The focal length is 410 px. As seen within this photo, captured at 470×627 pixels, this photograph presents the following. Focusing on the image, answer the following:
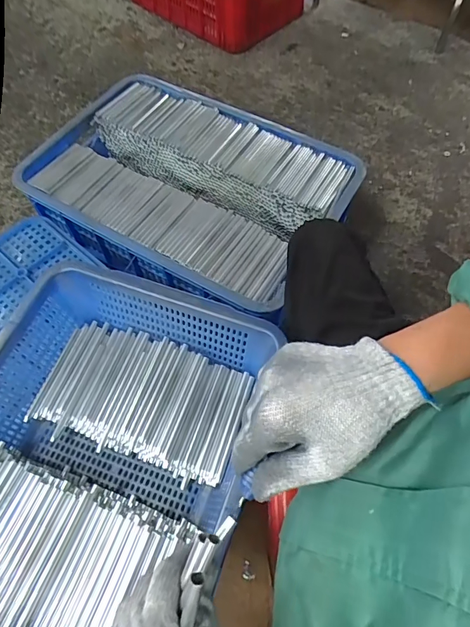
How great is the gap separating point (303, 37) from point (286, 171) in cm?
92.7

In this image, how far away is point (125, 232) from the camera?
2.524 feet

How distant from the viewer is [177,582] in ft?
0.90

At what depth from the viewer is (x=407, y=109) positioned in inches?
52.27

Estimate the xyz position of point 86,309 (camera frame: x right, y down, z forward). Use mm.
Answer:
(-221, -6, 615)

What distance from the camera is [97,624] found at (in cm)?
43.0

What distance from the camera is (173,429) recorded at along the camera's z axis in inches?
21.82

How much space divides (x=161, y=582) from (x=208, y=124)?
87.9 cm

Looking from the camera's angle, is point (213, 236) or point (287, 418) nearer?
point (287, 418)

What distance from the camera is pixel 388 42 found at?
1.52 m

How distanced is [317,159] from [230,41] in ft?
3.26

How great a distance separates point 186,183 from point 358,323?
61.8 cm

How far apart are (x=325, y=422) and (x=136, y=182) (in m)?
0.71

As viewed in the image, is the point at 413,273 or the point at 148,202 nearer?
the point at 148,202

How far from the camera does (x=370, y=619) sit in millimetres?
272

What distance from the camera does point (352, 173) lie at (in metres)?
0.84

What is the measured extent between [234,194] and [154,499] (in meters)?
0.62

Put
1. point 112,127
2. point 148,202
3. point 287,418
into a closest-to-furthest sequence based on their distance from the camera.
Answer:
point 287,418 < point 148,202 < point 112,127

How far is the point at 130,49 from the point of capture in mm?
1495

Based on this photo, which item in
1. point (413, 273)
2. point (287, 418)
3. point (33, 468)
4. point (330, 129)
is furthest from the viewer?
point (330, 129)

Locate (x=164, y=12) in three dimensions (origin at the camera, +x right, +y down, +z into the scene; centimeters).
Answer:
(-26.5, -113.2, 155.4)

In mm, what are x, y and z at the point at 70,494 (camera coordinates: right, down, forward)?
(-196, 215, 492)

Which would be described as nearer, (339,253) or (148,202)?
(339,253)
